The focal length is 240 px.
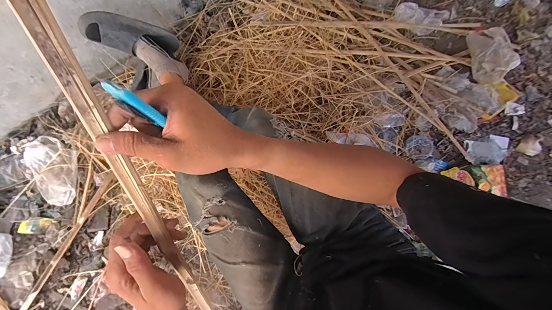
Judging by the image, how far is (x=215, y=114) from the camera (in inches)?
9.62

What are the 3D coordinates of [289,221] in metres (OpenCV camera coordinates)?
(0.034, 0.163, 0.590)

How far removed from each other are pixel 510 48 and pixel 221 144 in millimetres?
1162

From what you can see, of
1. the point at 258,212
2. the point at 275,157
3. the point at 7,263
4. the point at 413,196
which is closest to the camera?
the point at 275,157

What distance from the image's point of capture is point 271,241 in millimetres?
535

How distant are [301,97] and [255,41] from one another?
31.3 cm

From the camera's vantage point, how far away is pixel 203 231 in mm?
531

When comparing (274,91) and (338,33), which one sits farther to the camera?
(338,33)

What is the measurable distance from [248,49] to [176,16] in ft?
1.037

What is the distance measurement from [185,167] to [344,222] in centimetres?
38.3

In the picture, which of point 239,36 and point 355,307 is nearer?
point 355,307

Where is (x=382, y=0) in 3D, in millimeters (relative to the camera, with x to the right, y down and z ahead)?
(458, -670, 1045)

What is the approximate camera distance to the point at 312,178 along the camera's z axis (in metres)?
0.308

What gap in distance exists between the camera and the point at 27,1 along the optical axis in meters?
0.156

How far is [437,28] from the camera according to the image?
0.925 meters

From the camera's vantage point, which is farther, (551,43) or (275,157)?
(551,43)

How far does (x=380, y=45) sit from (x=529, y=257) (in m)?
0.915

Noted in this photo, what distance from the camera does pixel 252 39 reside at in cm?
98.2

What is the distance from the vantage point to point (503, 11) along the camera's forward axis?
972mm

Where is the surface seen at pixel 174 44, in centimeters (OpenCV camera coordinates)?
(-35.7, -38.9, 84.8)

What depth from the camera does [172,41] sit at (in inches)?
32.88

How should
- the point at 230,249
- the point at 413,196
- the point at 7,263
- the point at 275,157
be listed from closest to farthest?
the point at 275,157 < the point at 413,196 < the point at 230,249 < the point at 7,263

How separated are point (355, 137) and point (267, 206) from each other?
38.6 centimetres
